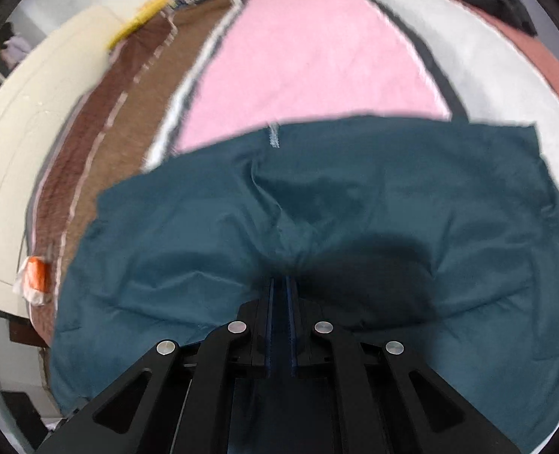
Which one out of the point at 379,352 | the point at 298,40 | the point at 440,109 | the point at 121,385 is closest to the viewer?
the point at 121,385

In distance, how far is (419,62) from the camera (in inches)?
7.11

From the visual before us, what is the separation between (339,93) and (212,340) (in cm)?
23.3

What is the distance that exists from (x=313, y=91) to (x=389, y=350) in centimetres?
23.7

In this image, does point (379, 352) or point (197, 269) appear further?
point (197, 269)

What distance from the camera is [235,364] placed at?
69 mm

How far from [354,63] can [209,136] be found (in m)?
0.189

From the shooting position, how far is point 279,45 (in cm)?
26.6

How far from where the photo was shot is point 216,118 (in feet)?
0.814

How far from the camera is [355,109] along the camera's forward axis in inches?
7.38

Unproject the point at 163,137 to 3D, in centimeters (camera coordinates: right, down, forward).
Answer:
(-16.5, -12.8, 27.9)

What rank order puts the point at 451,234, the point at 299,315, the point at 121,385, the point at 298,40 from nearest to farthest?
the point at 121,385 → the point at 299,315 → the point at 451,234 → the point at 298,40

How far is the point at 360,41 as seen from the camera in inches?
8.61

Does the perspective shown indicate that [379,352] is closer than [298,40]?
Yes

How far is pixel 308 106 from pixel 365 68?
90mm

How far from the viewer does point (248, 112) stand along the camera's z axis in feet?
0.756

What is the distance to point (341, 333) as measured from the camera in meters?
0.077

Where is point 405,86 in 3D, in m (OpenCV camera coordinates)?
(0.129, -0.145, 0.177)

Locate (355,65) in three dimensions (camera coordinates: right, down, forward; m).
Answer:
(0.086, -0.186, 0.206)

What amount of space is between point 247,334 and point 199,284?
0.090m

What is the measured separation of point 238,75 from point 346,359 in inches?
13.11

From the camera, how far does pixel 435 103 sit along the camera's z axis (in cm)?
16.2

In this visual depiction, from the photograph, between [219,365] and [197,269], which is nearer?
[219,365]
